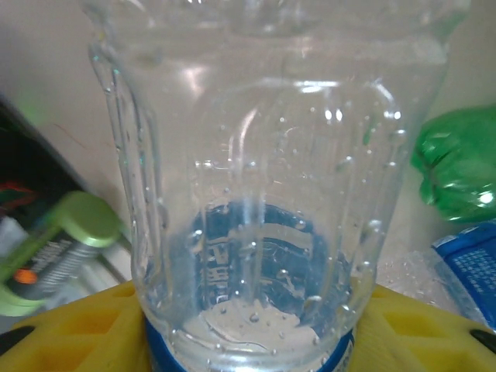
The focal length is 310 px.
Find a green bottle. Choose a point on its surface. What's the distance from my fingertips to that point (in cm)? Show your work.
Where the fingertips would meet: pixel (250, 294), depth ≈ 9.4 cm
Green bottle: pixel (455, 146), depth ≈ 15.4 cm
Forward = object depth − fingertip depth = 15.4 − 9.4 = 6.0 cm
Right of the fingertips ≈ 10.5 cm
Down from the fingertips ≈ -5.4 cm
Total distance = √(forward² + right² + down²) = √(6.0² + 10.5² + (-5.4)²) = 13.2 cm
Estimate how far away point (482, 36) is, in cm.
18.6
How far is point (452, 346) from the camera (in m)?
0.059
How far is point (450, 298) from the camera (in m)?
0.193
